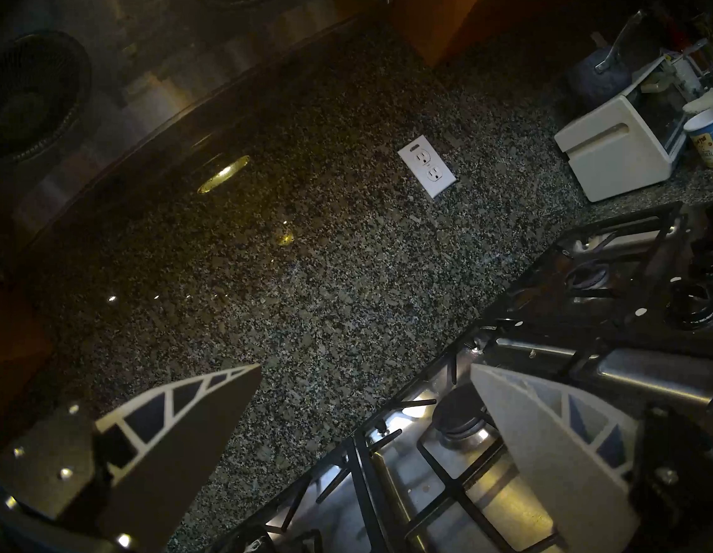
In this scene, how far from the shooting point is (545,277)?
49.5 cm

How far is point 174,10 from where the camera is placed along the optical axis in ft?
1.112

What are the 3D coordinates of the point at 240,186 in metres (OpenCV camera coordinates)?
(-0.202, -0.158, 0.529)

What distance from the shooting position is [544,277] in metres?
0.497

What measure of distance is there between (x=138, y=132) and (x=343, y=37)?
41.7 cm

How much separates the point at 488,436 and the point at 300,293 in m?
0.362

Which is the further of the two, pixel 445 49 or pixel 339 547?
pixel 445 49

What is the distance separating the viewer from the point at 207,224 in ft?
1.693

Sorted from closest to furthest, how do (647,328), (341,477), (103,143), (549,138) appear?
(647,328), (341,477), (103,143), (549,138)

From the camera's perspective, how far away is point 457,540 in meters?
0.241

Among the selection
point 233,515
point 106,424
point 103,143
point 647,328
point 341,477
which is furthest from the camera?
point 233,515

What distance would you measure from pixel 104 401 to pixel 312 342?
382mm

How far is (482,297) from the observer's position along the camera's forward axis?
0.595m

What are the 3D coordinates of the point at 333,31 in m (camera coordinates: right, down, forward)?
(-0.045, -0.469, 0.540)

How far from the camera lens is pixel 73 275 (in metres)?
0.468

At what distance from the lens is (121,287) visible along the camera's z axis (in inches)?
19.06

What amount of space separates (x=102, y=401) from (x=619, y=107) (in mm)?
1063

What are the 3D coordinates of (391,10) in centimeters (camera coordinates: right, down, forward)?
(7.0, -55.1, 56.8)

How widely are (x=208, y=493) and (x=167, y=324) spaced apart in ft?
1.014

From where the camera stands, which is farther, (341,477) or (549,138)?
(549,138)

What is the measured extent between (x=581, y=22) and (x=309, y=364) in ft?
3.972

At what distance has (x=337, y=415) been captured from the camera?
0.534 meters

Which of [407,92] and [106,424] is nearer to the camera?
[106,424]
